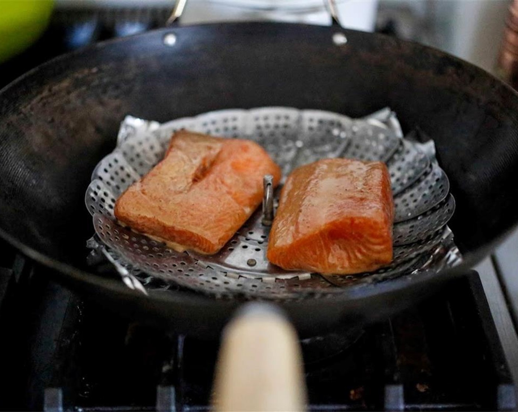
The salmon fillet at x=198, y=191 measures 77 millimetres across.
